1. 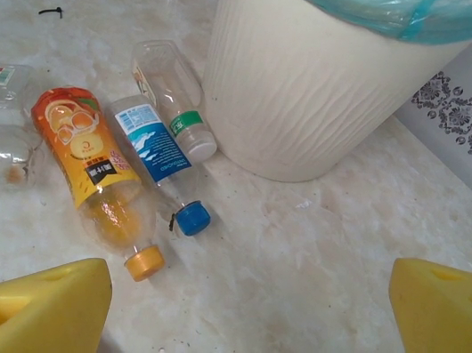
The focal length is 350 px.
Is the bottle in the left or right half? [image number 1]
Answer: left
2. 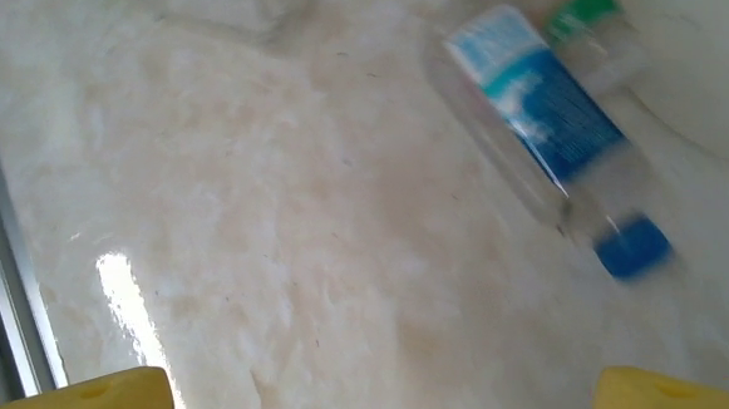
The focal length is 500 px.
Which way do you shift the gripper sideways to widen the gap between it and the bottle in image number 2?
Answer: left
